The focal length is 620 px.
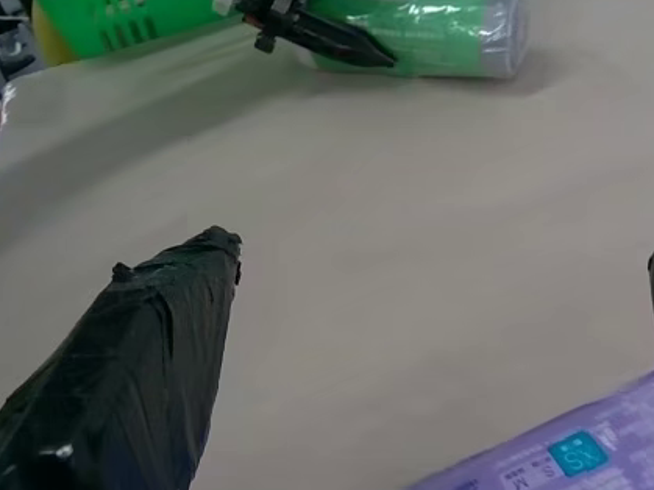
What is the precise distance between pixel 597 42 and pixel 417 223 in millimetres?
208

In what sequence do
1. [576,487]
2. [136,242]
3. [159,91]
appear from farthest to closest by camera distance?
[159,91]
[136,242]
[576,487]

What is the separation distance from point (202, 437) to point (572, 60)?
14.73 inches

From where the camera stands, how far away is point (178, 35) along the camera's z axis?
1.695ft

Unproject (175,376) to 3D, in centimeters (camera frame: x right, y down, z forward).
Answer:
(-1.8, 1.6, 7.8)

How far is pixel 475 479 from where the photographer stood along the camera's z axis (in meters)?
0.160

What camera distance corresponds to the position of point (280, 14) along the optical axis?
37.2 centimetres

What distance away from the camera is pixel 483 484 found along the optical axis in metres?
0.159

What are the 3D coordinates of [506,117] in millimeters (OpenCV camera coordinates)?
(106, -75, 352)

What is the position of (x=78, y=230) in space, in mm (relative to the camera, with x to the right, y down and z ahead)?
(-137, -9, 353)

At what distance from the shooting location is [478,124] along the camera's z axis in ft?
1.160

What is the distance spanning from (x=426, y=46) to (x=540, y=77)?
0.251 ft

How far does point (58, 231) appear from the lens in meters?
0.355

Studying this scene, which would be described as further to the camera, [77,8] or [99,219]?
[77,8]

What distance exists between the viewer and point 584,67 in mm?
376

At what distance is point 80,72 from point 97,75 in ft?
0.067

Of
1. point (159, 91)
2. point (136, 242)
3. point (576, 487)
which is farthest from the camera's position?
point (159, 91)

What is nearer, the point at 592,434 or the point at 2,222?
the point at 592,434

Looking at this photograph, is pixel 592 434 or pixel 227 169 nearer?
pixel 592 434

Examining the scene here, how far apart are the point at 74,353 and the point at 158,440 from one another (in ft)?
0.046

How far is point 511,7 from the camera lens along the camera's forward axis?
34.8cm

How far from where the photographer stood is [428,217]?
301 mm

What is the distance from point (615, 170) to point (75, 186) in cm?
31.0
